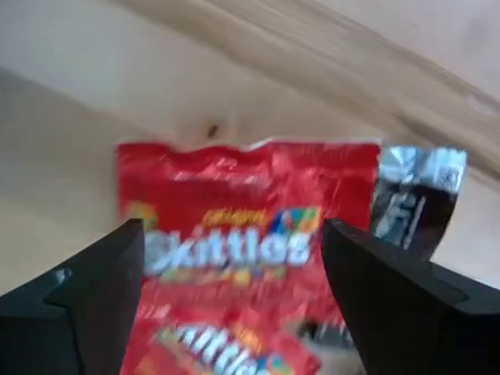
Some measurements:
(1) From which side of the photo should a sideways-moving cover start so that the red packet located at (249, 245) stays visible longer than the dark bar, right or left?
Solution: right
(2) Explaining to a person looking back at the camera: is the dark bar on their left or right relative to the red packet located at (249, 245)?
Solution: left
